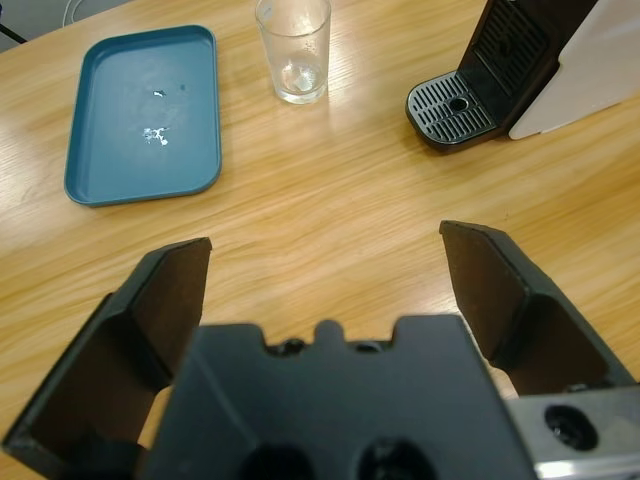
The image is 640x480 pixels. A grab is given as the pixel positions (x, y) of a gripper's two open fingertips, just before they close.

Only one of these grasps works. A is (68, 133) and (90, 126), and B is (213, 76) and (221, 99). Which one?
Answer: A

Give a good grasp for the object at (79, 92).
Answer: [[69, 123], [92, 119]]

